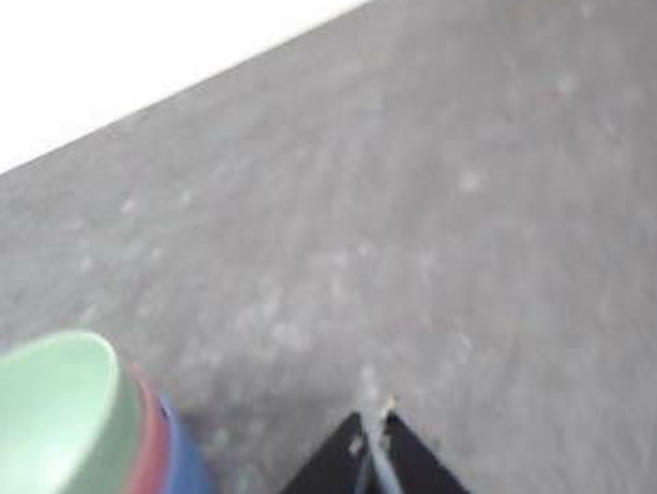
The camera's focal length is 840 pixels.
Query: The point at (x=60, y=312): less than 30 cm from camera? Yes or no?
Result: no
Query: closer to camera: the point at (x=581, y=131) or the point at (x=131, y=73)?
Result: the point at (x=581, y=131)
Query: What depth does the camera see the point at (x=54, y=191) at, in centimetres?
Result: 90 cm
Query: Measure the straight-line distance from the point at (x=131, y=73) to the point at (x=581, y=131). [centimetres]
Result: 58 cm
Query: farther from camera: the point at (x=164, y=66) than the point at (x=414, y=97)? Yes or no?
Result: yes
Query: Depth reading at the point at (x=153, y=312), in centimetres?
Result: 60 cm
